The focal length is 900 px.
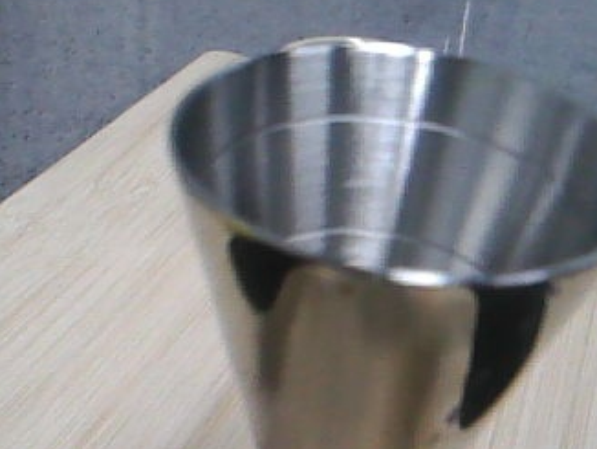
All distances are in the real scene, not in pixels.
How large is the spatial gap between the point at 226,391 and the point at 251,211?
12.1 cm

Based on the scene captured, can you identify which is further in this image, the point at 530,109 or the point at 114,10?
the point at 114,10

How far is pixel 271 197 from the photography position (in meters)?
0.112

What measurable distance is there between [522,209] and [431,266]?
0.051 ft

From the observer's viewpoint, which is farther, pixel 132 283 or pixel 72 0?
pixel 72 0

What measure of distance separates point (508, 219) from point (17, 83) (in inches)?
12.66

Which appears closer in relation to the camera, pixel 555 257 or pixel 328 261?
pixel 328 261

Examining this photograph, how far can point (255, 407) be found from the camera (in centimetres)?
10.2

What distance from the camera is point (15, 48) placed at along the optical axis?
42.2cm

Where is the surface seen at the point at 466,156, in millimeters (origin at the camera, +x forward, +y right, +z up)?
(114, 21, 8)

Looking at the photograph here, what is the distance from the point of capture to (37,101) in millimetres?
379

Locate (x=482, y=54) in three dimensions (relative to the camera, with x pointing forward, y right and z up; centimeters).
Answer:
(46.7, 9.4, 8.7)

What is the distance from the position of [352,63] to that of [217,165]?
0.069 ft

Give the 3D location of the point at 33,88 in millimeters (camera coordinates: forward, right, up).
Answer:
(388, -113, 58)

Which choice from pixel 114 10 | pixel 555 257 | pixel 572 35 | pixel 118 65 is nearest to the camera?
pixel 555 257

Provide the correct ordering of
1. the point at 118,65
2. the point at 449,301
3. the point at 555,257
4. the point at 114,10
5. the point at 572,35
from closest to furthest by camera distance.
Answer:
the point at 449,301 < the point at 555,257 < the point at 118,65 < the point at 114,10 < the point at 572,35

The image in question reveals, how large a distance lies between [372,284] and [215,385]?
0.154 metres

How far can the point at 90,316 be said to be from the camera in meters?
0.240

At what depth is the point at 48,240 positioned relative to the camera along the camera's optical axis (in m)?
0.266

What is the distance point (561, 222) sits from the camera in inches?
4.08

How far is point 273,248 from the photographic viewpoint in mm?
78

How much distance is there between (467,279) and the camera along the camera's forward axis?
0.075 metres

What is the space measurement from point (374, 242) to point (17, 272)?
160 millimetres
